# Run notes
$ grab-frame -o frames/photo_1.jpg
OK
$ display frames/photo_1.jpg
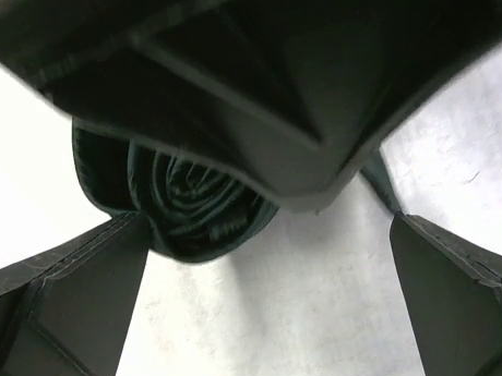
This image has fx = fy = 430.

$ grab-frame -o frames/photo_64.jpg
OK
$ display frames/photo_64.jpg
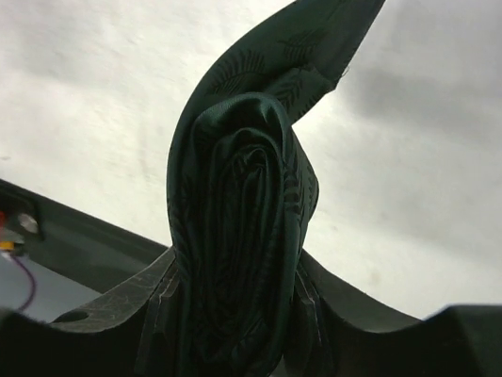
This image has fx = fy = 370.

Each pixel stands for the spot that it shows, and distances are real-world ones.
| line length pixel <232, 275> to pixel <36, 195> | 439 millimeters |
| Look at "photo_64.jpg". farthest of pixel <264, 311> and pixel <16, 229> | pixel <16, 229> |
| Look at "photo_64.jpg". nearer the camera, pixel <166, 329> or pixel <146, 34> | pixel <166, 329> |
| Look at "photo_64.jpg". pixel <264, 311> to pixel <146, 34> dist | 260 millimeters |
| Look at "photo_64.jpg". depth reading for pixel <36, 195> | 457 millimeters |
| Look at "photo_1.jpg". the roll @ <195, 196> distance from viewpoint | 158 millimeters |
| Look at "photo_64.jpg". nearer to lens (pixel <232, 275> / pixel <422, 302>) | pixel <232, 275> |
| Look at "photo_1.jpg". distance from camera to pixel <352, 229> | 197 millimeters |
